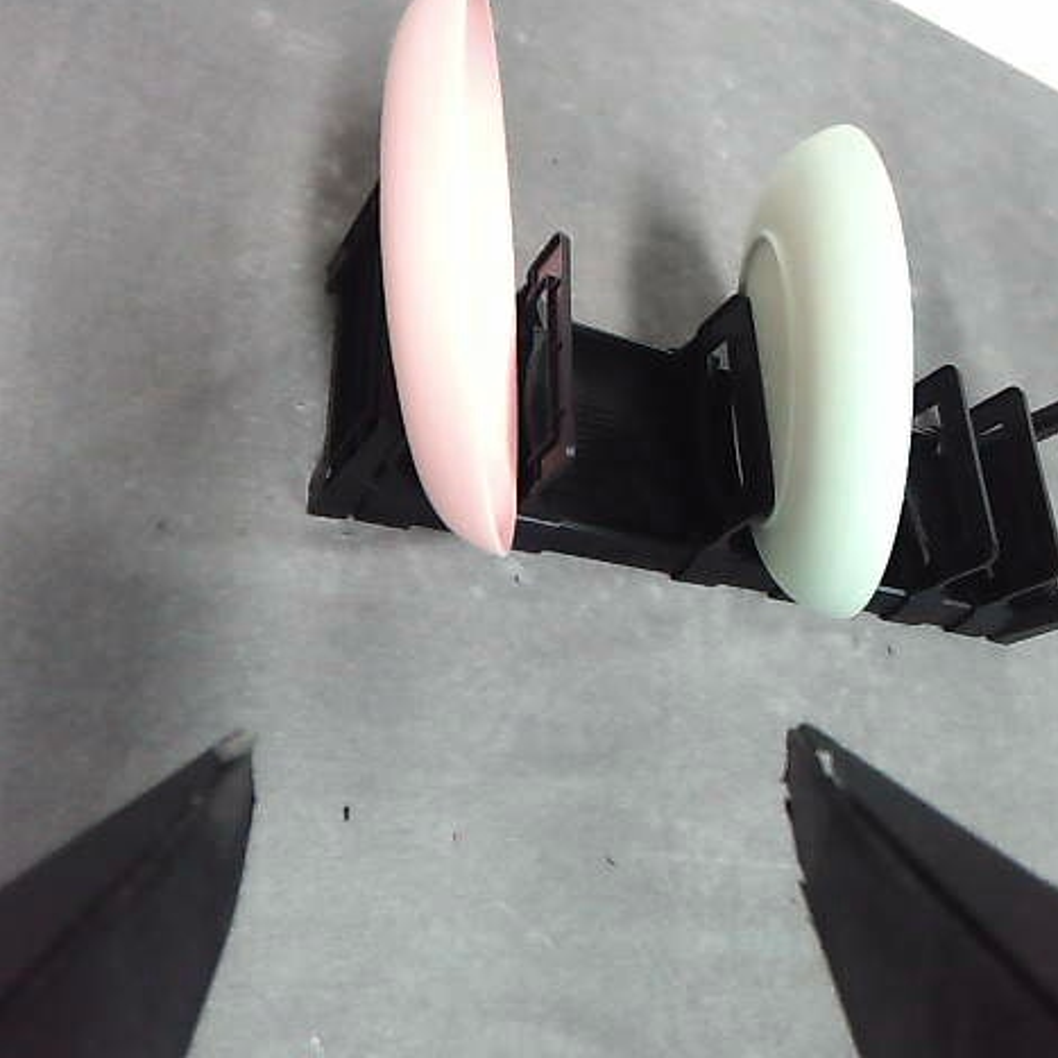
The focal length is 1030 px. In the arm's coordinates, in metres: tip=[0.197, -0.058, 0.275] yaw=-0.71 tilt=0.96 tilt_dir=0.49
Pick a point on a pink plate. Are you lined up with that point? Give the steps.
Pink plate: pixel (447, 248)
Spot straight below the gripper: (157, 969)
Offset right in the picture ≈ 0.022 m
Offset up in the picture ≈ 0.166 m
Picture right, in the arm's axes = (cos(yaw), sin(yaw)) = (cos(-0.71), sin(-0.71)) = (0.758, -0.652)
Picture up, in the arm's axes = (-sin(yaw), cos(yaw)) = (0.652, 0.758)
Move = offset right * picture right + offset up * picture up = 0.022 * (0.758, -0.652) + 0.166 * (0.652, 0.758) = (0.125, 0.111) m
New position = tip + move = (0.197, -0.058) + (0.125, 0.111) = (0.322, 0.053) m
Distance to move = sqrt(0.125^2 + 0.111^2) = 0.167 m
Lined up (within 0.02 m)? 0.167 >= 0.02, so no
